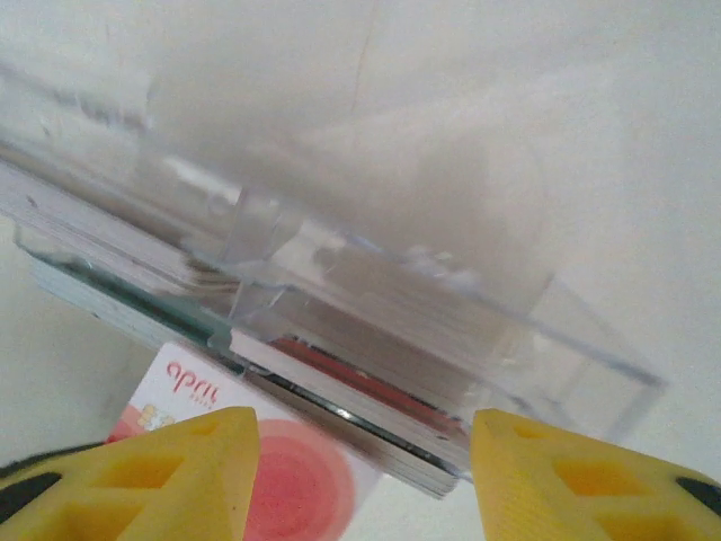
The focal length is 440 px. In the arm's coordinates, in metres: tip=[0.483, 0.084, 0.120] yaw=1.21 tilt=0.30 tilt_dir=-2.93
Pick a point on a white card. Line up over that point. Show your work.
White card: pixel (299, 485)
Spot straight below the gripper: (404, 293)
Offset right in the picture ~ -0.026 m
Offset up in the picture ~ -0.043 m
Picture right, in the arm's axes = (cos(yaw), sin(yaw)) = (cos(1.21), sin(1.21)) = (0.353, 0.936)
Picture up, in the arm's axes = (-sin(yaw), cos(yaw)) = (-0.936, 0.353)
Move = offset right * picture right + offset up * picture up = -0.026 * (0.353, 0.936) + (-0.043) * (-0.936, 0.353) = (0.031, -0.040) m
Goal = tip + move = (0.483, 0.084) + (0.031, -0.040) = (0.514, 0.044) m
Length of the move = sqrt(0.031**2 + (-0.040)**2) = 0.051 m
Lined up to begin with (within 0.02 m)? 0.051 >= 0.02, so no
